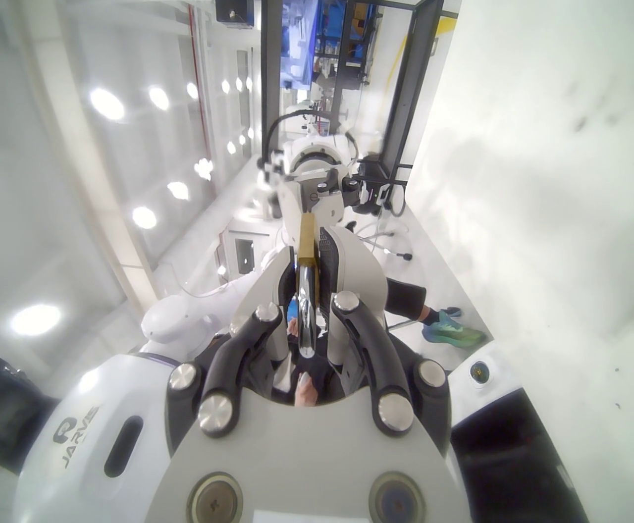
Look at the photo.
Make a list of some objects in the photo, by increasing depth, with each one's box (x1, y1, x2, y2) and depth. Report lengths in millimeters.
1. black metal frame: [262, 0, 457, 194], 947 mm
2. green running shoe: [423, 310, 485, 348], 1069 mm

